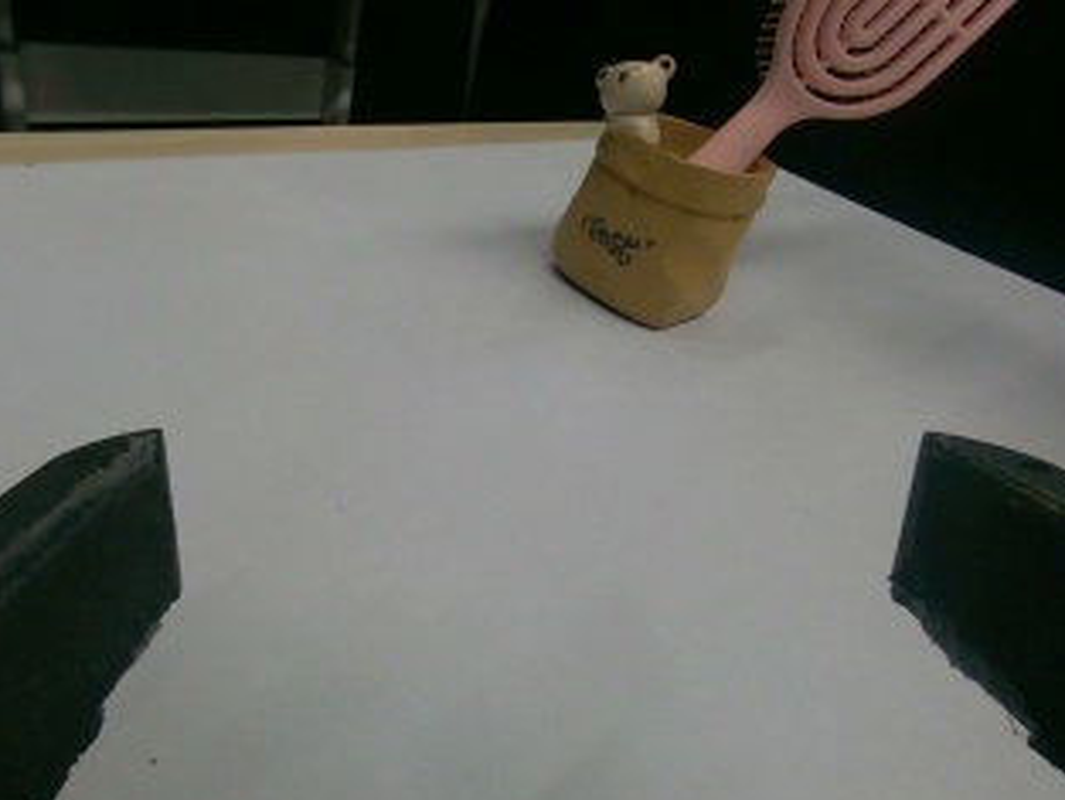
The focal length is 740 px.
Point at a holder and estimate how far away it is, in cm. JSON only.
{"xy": [658, 216], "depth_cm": 31.7}
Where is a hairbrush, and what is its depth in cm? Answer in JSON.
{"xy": [859, 52], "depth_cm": 30.4}
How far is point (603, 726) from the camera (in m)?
0.172
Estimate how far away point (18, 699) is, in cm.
6.0
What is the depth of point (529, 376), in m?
0.289
